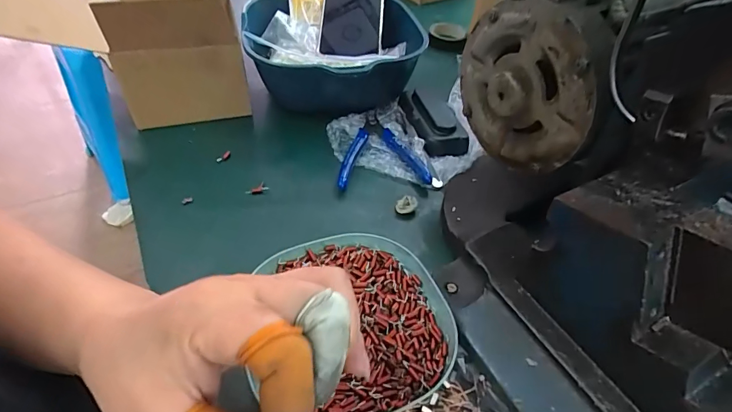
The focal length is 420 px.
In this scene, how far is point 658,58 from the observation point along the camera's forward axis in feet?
0.675

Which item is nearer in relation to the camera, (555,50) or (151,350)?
(151,350)

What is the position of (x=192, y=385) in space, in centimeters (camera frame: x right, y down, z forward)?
(-6.7, 6.9, 16.4)

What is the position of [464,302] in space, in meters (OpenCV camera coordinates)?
(0.069, 0.068, 0.297)

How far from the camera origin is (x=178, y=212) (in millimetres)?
382

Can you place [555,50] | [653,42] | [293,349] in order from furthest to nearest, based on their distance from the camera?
[555,50]
[653,42]
[293,349]

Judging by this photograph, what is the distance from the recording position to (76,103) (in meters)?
1.226

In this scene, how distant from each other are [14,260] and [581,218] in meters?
0.319

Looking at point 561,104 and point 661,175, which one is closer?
point 661,175

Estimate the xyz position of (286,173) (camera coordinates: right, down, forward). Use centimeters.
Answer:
(-7.9, -3.2, 42.0)

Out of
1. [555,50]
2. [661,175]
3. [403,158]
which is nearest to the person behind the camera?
[661,175]

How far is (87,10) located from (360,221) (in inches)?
11.56

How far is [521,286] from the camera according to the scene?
0.289m

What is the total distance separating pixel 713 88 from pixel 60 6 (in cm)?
51.5

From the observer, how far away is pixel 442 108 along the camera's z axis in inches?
18.35

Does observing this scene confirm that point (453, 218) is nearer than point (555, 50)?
No

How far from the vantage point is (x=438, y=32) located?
62.1 cm

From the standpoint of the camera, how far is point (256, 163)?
1.416 feet

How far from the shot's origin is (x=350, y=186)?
408 millimetres

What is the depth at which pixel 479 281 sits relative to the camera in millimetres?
301

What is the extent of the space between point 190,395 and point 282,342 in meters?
0.047

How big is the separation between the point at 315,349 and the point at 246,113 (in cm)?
37.5

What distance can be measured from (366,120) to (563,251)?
0.280 metres
